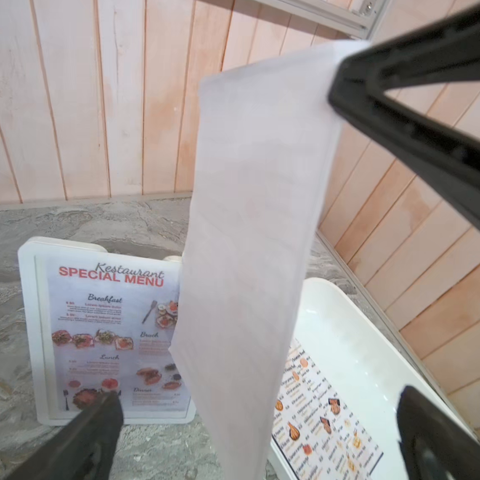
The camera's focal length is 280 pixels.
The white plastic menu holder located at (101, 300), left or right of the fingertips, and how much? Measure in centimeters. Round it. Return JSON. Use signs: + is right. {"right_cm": -13}
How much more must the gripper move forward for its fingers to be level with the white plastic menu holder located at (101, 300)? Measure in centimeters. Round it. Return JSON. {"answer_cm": 13}
